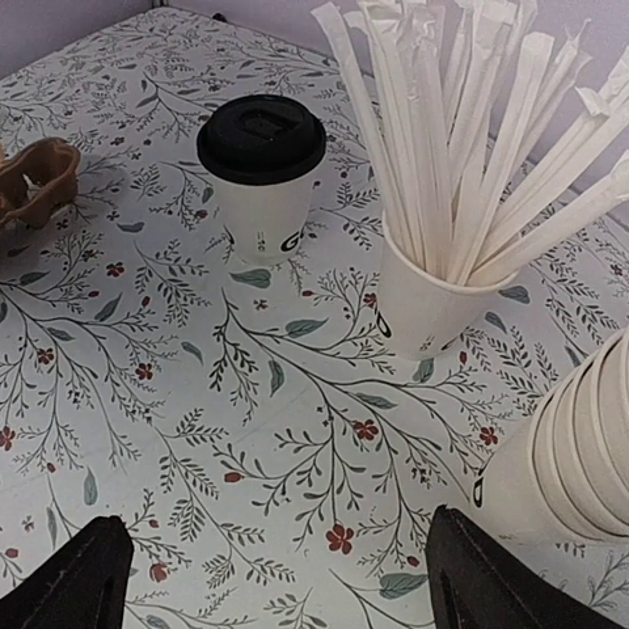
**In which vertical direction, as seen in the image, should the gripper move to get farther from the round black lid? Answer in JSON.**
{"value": "down"}

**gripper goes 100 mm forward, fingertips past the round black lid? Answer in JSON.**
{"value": false}

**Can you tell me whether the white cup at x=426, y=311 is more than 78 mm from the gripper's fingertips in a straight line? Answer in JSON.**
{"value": true}

